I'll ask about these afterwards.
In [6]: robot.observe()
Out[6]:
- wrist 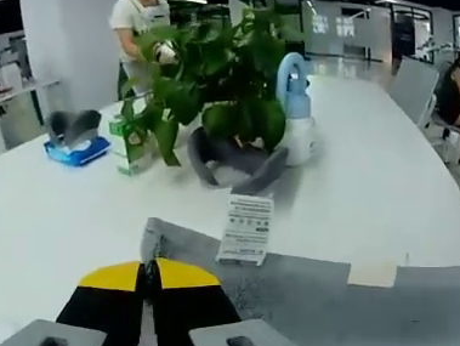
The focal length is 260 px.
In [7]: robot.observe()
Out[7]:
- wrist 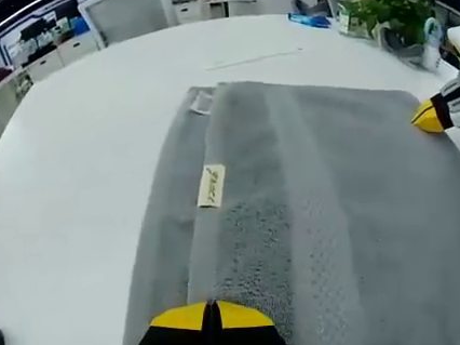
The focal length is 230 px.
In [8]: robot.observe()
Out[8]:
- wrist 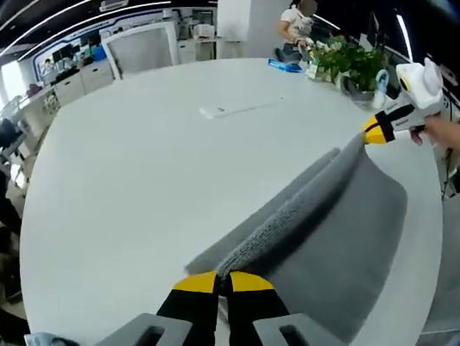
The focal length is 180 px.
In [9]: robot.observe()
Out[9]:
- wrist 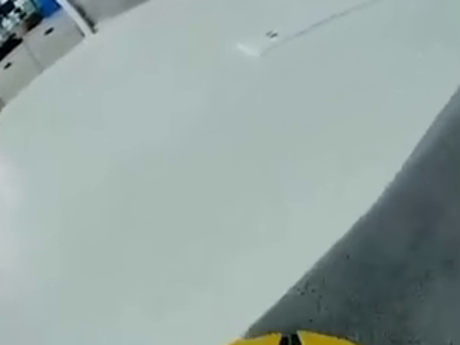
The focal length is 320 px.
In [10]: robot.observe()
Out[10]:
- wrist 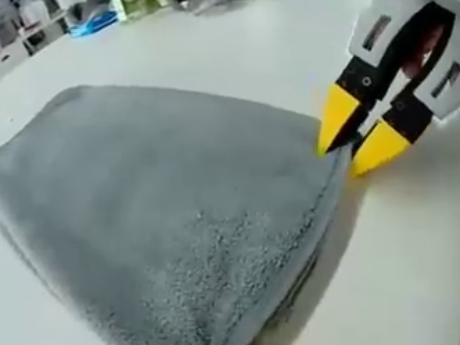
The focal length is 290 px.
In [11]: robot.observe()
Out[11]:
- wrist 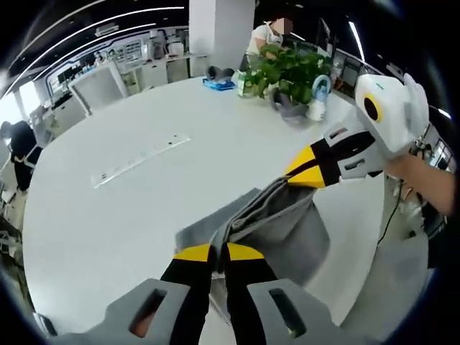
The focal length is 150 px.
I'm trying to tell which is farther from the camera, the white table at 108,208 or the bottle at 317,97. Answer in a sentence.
Of the pair the white table at 108,208 and the bottle at 317,97, the one farther out is the bottle.
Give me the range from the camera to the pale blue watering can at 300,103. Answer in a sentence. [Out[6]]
The pale blue watering can at 300,103 appears at a camera distance of 450 millimetres.
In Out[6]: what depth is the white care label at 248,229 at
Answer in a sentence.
Seen from the camera, the white care label at 248,229 lies at a depth of 141 millimetres.
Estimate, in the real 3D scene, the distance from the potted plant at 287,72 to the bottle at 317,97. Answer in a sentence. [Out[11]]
The 3D distance between the potted plant at 287,72 and the bottle at 317,97 comes to 153 millimetres.
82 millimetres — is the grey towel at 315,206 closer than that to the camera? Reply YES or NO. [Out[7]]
NO
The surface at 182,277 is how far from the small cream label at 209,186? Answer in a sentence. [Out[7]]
The actual distance between the small cream label at 209,186 and the surface at 182,277 is close to 67 millimetres.
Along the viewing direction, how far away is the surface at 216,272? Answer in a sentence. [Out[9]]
Looking through the camera, the surface at 216,272 is about 186 millimetres away.
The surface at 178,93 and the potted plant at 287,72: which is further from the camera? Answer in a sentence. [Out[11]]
Depth comparison of the surface at 178,93 and the potted plant at 287,72: the farther is the surface at 178,93.
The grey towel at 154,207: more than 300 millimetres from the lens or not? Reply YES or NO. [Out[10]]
NO
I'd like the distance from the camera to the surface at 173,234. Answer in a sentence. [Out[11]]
Seen from the camera, the surface at 173,234 lies at a depth of 233 millimetres.
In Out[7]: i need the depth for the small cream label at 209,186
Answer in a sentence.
From where the picture was taken, the small cream label at 209,186 is about 163 millimetres away.
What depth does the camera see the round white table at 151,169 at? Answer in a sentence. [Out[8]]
The camera depth at the round white table at 151,169 is 257 millimetres.
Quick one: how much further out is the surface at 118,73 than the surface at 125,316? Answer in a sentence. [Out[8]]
The difference in camera distance, the surface at 118,73 minus the surface at 125,316, is 752 millimetres.
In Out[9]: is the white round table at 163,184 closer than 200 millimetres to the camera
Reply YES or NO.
NO
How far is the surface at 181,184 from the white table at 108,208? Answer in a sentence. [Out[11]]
The straight-line distance between the surface at 181,184 and the white table at 108,208 is 175 millimetres.
